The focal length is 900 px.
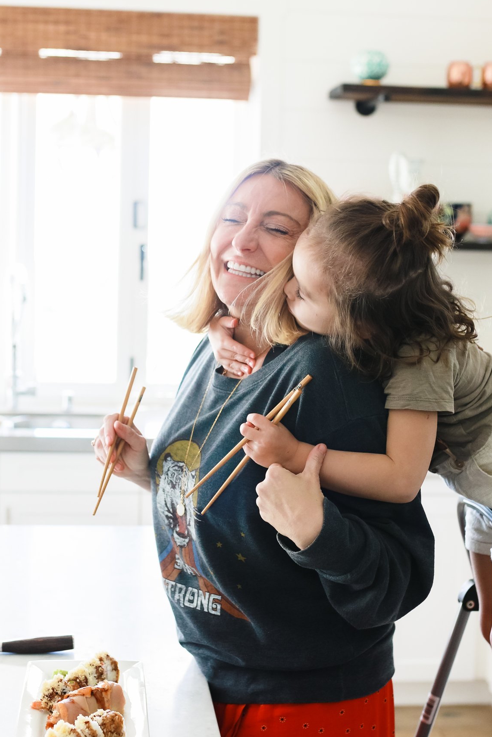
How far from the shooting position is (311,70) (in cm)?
349

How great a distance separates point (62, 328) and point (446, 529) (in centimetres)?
171

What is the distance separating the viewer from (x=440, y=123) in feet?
11.7

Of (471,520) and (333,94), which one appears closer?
(471,520)

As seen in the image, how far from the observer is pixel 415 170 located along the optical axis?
336cm

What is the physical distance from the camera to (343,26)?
11.4ft

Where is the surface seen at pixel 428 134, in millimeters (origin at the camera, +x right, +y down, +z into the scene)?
(731, -939, 3573)

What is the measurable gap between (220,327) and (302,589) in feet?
1.38

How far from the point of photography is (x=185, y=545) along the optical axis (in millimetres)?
1278

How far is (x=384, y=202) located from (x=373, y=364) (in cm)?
23

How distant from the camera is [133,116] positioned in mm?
3645

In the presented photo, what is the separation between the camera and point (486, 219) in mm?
3612

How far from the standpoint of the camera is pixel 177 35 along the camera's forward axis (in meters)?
3.41

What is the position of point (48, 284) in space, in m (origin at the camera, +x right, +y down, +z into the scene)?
(-0.82, -0.35, 3.69)

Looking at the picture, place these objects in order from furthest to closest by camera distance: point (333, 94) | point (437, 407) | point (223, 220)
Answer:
point (333, 94) > point (223, 220) > point (437, 407)

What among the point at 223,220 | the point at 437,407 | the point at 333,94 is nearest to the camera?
the point at 437,407

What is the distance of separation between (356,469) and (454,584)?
2.21 metres

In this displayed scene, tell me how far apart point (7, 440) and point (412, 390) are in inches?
84.5

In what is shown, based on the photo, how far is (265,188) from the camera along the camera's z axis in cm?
136

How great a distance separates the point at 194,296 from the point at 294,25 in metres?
2.33

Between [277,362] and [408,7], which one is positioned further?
[408,7]

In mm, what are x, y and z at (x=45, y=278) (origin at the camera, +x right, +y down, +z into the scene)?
(-834, -375, 3683)

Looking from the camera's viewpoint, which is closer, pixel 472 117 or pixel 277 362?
pixel 277 362
